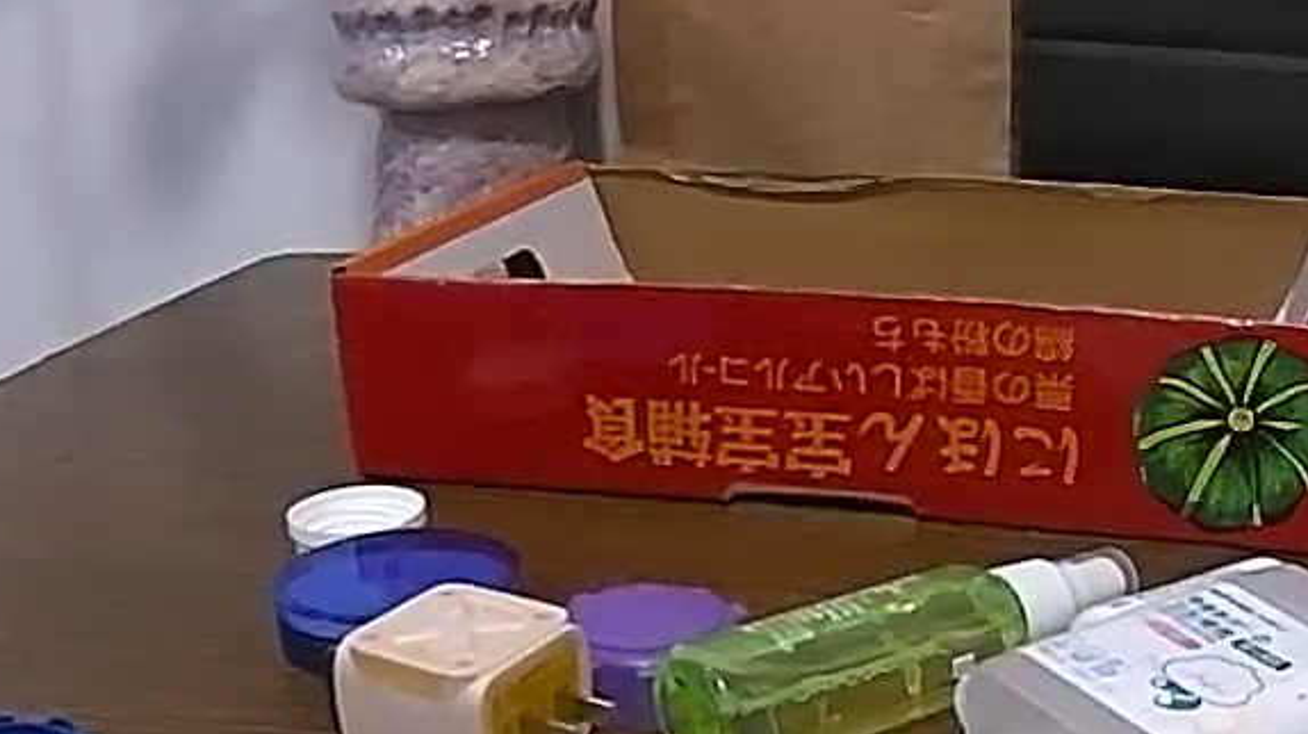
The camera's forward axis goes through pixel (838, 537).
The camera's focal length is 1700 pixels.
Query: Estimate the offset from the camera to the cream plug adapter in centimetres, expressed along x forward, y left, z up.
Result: (34.9, 7.4, -2.1)
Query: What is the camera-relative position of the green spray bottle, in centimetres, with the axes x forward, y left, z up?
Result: (37.1, -1.4, -1.5)
